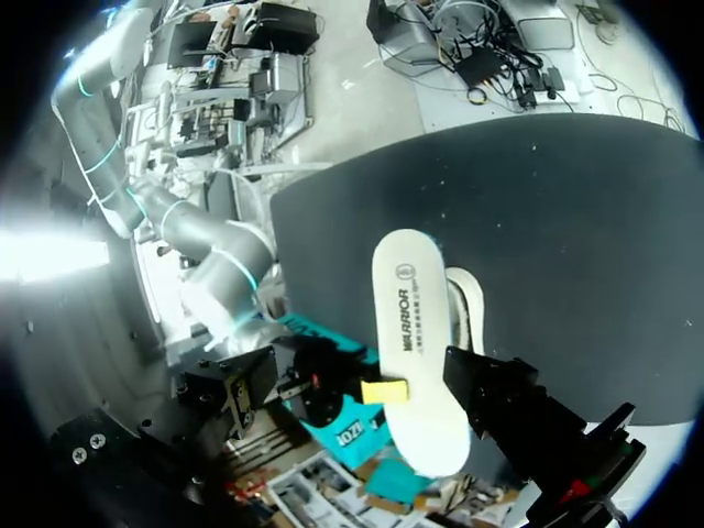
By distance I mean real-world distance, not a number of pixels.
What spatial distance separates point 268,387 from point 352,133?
1473 millimetres

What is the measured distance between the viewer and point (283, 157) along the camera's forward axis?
1.94 meters

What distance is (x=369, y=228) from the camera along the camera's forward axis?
0.38m

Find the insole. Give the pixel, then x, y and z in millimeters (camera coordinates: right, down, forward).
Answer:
(417,342), at (45, 56, 171)

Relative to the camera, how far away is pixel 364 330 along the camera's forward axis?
0.47 meters

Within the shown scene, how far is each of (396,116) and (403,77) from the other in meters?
0.24

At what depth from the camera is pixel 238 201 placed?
1.07m

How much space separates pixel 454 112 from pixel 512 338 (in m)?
0.90

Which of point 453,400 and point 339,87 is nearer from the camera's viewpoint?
point 453,400

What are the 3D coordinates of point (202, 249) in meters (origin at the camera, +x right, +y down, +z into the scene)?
(-0.273, -0.038, 0.338)

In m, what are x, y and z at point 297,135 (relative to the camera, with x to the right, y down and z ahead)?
(-0.524, -1.144, 1.685)

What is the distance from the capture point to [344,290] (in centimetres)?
48.3

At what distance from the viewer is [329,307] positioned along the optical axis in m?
0.55

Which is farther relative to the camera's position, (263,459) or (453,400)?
(263,459)

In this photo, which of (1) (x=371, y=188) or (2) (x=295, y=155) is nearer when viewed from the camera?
(1) (x=371, y=188)

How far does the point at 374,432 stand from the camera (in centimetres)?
44.1

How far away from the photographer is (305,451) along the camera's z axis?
2278mm

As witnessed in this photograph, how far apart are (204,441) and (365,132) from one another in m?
1.43
